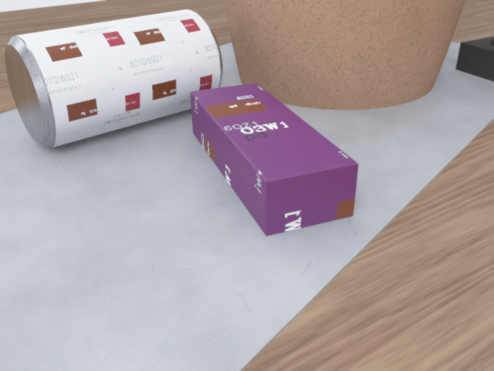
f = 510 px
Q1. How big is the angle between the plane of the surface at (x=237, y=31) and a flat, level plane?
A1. 81 degrees

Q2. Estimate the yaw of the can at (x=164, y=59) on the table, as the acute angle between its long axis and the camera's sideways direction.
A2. 39 degrees

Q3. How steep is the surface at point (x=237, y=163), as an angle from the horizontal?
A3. 90 degrees

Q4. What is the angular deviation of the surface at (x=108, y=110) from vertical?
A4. 17 degrees

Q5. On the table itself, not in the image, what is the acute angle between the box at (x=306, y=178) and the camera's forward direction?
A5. 20 degrees

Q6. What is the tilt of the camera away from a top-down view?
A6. 61 degrees

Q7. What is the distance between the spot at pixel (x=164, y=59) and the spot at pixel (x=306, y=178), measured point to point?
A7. 14 cm

